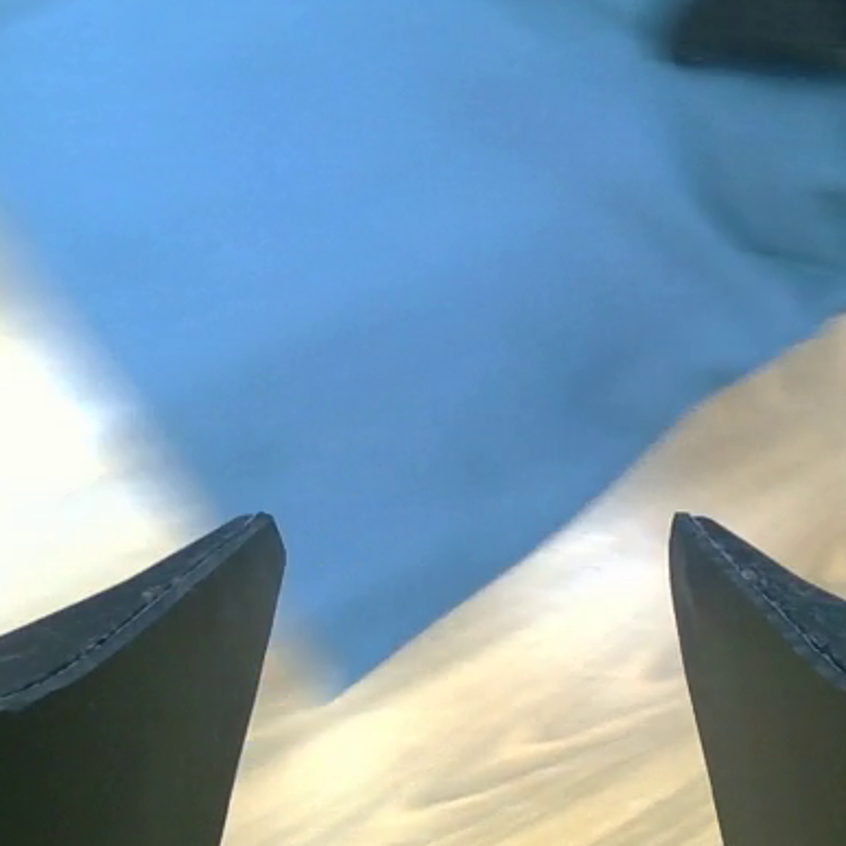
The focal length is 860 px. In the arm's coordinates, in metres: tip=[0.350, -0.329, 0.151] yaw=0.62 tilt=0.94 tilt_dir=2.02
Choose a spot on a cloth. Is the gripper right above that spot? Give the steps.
Cloth: at (372, 180)
Where the gripper would land: (394, 500)
Error right in the image ≈ -0.008 m
Error up in the image ≈ 0.103 m
Image right, in the arm's axes = (cos(yaw), sin(yaw)) = (cos(0.62), sin(0.62)) = (0.814, 0.581)
Image up, in the arm's axes = (-sin(yaw), cos(yaw)) = (-0.581, 0.814)
Move = error right · image right + error up · image up = -0.008 · (0.814, 0.581) + 0.103 · (-0.581, 0.814) = (-0.066, 0.079) m
Goal = tip + move = (0.350, -0.329) + (-0.066, 0.079) = (0.284, -0.250) m
Length of the move = √((-0.066)² + 0.079²) = 0.103 m
Lined up (within 0.02 m)? 0.103 ≥ 0.02, so no
